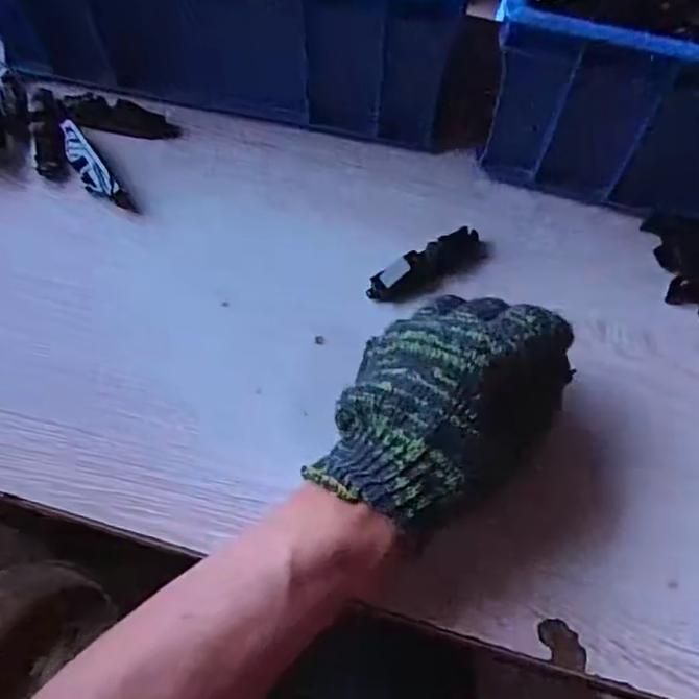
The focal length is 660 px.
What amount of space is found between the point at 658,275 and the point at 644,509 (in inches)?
6.15

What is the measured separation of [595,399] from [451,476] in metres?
0.13

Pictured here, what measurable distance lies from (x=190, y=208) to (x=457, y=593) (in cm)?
29.2

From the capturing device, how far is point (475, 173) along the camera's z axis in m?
0.46

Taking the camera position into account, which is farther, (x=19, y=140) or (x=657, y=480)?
(x=19, y=140)

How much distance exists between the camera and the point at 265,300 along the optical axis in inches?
16.38

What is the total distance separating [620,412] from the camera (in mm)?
385

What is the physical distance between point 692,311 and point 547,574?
0.638 ft

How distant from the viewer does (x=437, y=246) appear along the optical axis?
1.379ft

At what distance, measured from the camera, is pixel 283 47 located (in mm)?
422

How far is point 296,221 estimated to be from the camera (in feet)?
1.46

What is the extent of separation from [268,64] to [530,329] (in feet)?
0.85

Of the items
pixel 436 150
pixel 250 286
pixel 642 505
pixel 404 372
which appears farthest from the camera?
pixel 436 150

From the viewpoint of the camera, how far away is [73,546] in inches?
36.89

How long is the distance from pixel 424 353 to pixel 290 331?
0.387 ft

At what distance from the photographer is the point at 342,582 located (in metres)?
0.30

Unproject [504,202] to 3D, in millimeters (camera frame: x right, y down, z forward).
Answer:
(106, -101, 451)

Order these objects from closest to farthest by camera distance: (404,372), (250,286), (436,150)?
(404,372)
(250,286)
(436,150)

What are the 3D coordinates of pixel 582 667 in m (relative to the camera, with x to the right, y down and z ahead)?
(0.115, 0.157, 0.324)

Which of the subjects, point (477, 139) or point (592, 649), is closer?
point (592, 649)

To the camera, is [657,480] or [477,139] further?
[477,139]

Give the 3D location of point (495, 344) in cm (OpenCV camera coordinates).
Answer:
(6.8, -0.2, 30.6)

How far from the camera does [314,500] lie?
310 millimetres
